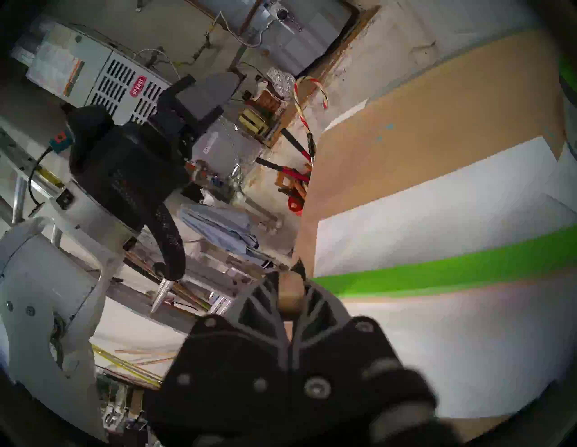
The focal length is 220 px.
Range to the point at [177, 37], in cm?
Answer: About 138.8 centimeters.
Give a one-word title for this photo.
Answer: Workshop
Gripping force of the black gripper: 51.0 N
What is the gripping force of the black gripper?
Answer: The black gripper's gripping force is 51.0 N.
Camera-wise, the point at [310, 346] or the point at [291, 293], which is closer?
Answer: The point at [310, 346].
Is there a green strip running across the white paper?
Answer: Yes, there is.
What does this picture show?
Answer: A black gripper holds a small tan block beside a table with white paper and a green strip, with another robot arm and a cluttered workshop behind.
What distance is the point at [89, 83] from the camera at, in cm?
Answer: About 85.5 centimeters.
